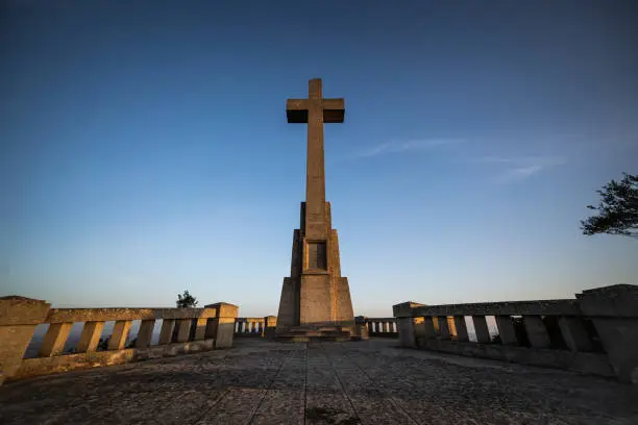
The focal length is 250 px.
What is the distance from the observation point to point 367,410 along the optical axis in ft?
8.20

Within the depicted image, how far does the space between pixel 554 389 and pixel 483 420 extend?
1.86 meters

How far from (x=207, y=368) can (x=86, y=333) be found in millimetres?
2689

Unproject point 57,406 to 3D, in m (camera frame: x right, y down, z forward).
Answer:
(-2.79, 2.08, 2.70)

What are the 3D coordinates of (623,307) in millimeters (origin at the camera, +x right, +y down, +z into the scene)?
(4385, 1372, 3629)

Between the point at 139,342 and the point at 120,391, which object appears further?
the point at 139,342

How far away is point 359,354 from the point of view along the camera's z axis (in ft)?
21.1

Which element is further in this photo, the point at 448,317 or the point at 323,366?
the point at 448,317

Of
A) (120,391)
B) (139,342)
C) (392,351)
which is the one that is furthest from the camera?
(392,351)

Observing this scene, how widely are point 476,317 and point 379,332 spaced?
11.0 meters

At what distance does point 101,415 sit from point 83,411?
274 mm

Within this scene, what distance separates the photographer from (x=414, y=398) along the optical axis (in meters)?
2.90

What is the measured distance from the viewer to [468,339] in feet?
20.8

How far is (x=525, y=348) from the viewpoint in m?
5.00

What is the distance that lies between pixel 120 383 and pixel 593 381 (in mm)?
6662

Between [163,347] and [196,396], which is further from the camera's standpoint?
[163,347]

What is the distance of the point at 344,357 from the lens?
5.91 metres

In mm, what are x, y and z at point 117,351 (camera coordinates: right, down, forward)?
(-4278, 2952, 5352)

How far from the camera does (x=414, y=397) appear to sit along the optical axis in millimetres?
2941

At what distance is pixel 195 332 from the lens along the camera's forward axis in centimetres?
764

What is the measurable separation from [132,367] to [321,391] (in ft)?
13.4

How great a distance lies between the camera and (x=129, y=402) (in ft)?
9.20

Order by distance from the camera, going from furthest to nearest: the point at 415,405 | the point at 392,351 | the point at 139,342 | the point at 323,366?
1. the point at 392,351
2. the point at 139,342
3. the point at 323,366
4. the point at 415,405
